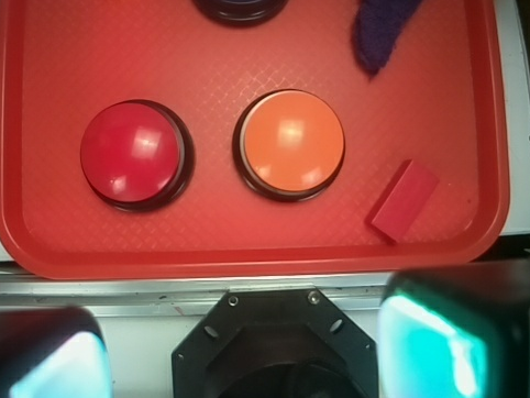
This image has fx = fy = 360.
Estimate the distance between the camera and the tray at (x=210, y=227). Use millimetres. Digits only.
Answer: 292
